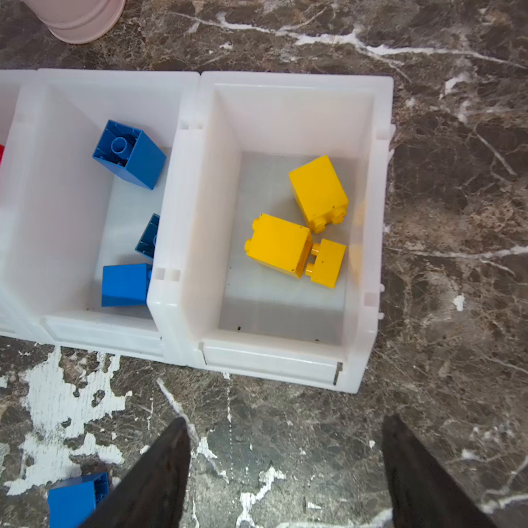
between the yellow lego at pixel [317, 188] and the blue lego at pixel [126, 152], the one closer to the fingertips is the yellow lego.
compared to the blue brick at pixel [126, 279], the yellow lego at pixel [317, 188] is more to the right in this shot.
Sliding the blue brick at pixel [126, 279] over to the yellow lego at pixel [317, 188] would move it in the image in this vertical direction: up.
